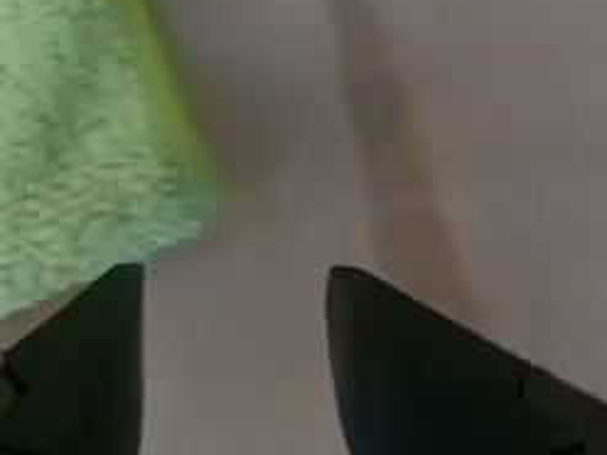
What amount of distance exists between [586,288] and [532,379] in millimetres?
68

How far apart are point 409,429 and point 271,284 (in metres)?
0.055

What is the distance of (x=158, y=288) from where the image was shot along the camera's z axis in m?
0.132

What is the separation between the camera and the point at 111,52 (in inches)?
4.59

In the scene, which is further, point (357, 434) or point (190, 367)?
point (190, 367)

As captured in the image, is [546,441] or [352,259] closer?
[546,441]

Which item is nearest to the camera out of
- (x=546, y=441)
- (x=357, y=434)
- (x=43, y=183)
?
(x=546, y=441)

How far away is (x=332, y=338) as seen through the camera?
0.345ft

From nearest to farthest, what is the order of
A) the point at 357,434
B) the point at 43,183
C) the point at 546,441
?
the point at 546,441 < the point at 357,434 < the point at 43,183

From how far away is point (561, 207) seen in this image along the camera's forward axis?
0.139m

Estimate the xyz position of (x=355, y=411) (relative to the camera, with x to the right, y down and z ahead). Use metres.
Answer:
(0.006, 0.022, 0.098)

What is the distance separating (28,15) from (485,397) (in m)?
0.086

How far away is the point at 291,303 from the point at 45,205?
0.143ft

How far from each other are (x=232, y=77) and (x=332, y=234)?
0.101 ft

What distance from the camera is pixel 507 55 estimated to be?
0.135m

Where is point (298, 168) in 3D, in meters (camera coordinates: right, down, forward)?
(-0.001, -0.010, 0.133)

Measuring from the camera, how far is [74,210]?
0.390ft

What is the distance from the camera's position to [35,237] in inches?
4.68

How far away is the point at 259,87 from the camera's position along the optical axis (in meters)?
0.130

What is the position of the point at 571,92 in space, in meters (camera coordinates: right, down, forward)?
(0.043, -0.022, 0.137)

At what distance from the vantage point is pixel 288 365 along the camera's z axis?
0.136 m

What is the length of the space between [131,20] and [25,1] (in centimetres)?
1.7

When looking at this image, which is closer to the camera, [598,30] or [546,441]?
[546,441]
